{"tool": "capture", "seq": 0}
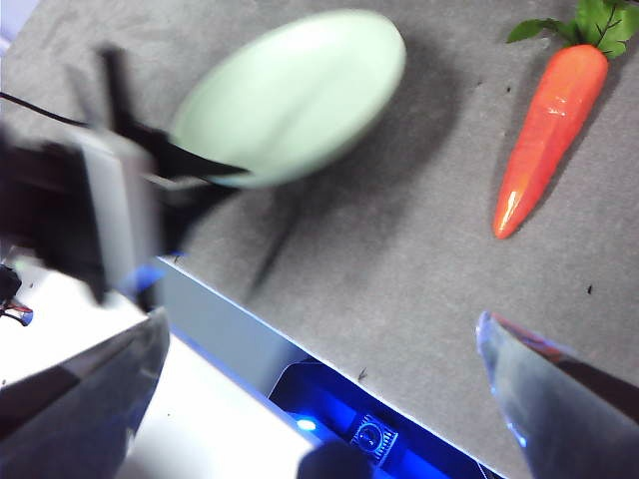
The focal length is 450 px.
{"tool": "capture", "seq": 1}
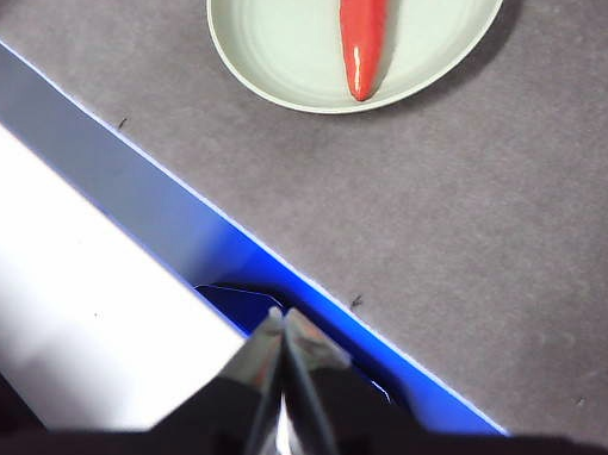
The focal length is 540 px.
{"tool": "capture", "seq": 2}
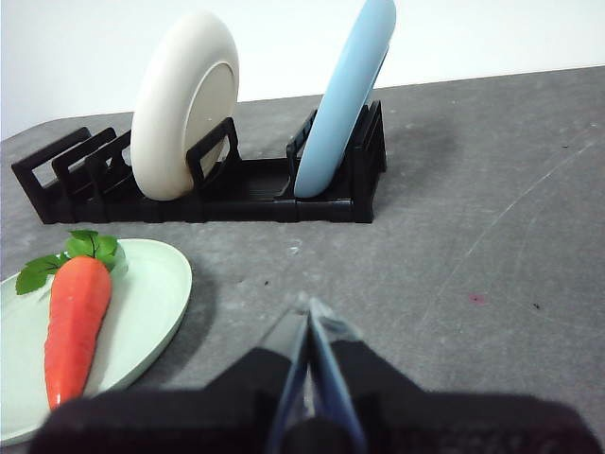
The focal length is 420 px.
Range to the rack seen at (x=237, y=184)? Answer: 502 millimeters.
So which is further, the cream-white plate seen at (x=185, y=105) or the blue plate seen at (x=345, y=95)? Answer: The cream-white plate.
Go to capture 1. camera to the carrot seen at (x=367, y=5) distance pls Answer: 339 millimeters.
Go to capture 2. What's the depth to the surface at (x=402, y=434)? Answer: 53 millimeters.
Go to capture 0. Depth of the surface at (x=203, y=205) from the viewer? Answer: 318 millimeters.
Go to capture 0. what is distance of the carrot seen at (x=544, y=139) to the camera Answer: 301 millimeters.
